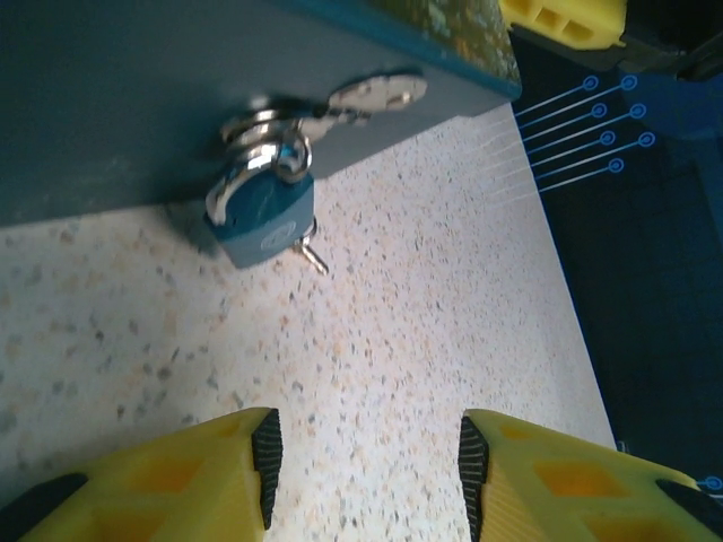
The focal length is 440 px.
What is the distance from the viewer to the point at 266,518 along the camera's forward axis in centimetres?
8.5

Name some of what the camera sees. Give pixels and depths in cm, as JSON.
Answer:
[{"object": "key", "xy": [307, 255], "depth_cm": 14.6}, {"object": "counter", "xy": [395, 339], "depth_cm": 18.0}, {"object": "tin", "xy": [113, 102], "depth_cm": 5.2}, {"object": "padlock", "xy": [262, 216], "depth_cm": 9.2}]

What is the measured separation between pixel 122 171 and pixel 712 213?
0.642 metres

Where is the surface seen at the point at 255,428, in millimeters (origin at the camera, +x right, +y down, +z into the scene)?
(-19, 28, 78)

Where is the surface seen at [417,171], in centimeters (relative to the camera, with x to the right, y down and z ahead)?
(3.1, -5.5, 24.3)

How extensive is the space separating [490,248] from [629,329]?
15.10 inches

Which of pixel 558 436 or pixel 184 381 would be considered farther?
pixel 184 381

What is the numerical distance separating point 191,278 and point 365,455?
8.2cm

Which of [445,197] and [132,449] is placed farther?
[445,197]

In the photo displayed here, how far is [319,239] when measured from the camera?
15.4cm

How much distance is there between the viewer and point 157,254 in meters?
0.102

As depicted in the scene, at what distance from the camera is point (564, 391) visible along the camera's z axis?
39.6 cm

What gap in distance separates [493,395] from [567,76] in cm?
49.7

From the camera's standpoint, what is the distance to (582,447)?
7.0cm

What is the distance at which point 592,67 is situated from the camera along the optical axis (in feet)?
0.516

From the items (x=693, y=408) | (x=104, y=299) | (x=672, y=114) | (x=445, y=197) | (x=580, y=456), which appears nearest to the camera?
(x=580, y=456)

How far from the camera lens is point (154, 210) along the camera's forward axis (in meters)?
0.104

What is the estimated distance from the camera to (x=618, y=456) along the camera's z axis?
0.222 feet
